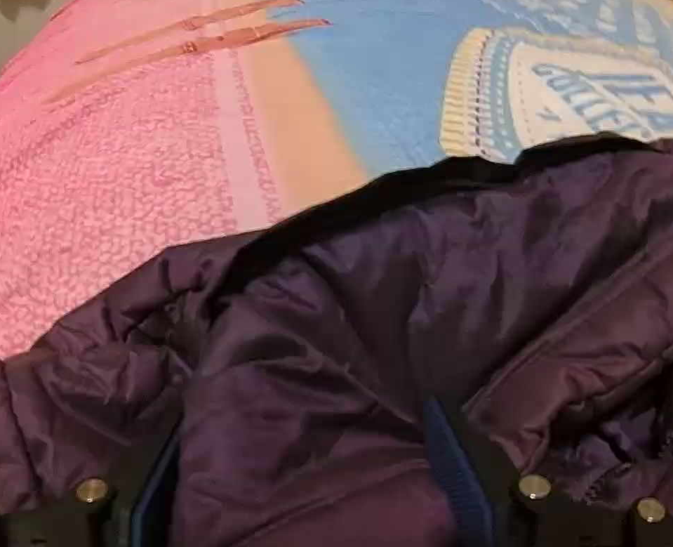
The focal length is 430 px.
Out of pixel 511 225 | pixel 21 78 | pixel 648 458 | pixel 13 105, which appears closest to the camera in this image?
pixel 648 458

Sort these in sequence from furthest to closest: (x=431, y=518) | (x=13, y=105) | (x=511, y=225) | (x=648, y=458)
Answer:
(x=13, y=105), (x=511, y=225), (x=648, y=458), (x=431, y=518)

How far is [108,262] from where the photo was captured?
0.176 metres

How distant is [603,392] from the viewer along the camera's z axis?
0.105m

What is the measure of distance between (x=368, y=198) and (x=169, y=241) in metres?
0.096

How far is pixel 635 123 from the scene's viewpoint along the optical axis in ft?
0.784

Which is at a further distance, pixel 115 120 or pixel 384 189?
pixel 115 120

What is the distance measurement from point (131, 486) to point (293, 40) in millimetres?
358

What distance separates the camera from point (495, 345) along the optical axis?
12.2 centimetres

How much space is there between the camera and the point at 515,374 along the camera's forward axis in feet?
0.380

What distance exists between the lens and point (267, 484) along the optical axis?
0.271ft

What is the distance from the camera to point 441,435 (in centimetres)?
9.3

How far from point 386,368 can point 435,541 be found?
55mm

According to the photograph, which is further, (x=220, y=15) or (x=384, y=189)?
(x=220, y=15)

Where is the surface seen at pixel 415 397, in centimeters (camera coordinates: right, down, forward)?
(2.3, 3.5, 11.8)

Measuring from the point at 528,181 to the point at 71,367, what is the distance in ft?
0.597

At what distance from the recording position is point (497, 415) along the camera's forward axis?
10.7cm

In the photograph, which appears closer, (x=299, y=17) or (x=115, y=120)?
(x=115, y=120)

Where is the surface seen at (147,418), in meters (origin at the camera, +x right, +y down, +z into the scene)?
(-0.052, 0.039, 0.106)

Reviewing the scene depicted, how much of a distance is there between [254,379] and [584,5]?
0.657m

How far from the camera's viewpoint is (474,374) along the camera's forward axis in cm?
11.9

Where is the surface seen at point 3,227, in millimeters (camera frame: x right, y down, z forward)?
(-188, -29, 191)

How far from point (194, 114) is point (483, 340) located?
23.0 centimetres
